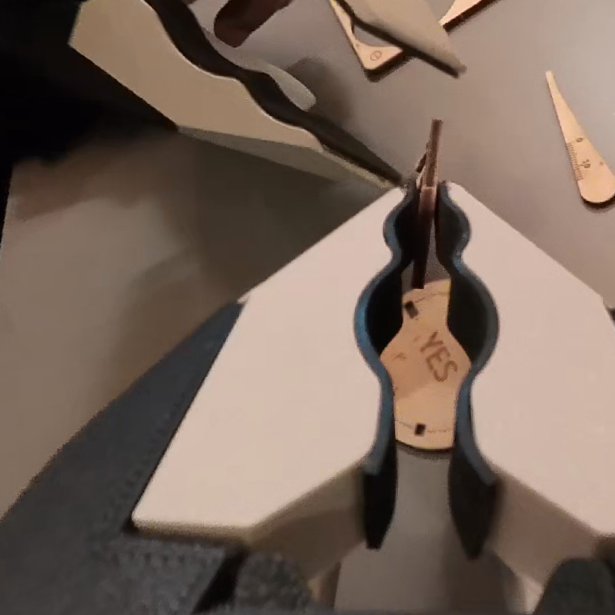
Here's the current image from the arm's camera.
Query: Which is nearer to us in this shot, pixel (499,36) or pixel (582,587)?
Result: pixel (582,587)
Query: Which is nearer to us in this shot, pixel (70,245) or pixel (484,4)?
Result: pixel (484,4)
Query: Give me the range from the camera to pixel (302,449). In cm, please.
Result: 7.6
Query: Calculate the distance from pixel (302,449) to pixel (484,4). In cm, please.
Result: 22.6
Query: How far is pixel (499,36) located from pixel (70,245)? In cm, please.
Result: 22.4
